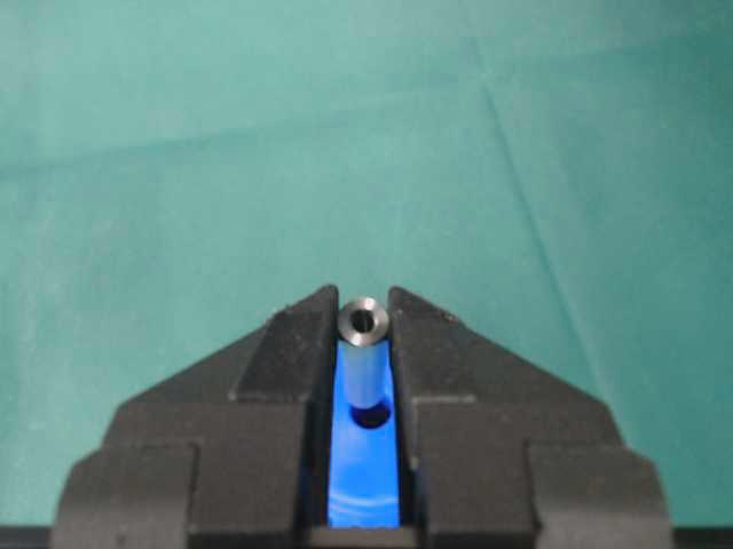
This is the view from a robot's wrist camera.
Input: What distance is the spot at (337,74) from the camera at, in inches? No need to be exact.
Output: 14in or so.
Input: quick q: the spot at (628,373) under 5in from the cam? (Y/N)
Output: N
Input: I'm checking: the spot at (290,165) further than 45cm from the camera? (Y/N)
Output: N
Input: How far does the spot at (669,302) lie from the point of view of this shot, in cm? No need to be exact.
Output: 29cm from the camera.
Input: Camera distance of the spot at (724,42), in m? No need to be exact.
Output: The spot at (724,42) sits about 0.35m away.
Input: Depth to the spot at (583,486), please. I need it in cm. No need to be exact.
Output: It's about 8cm away.
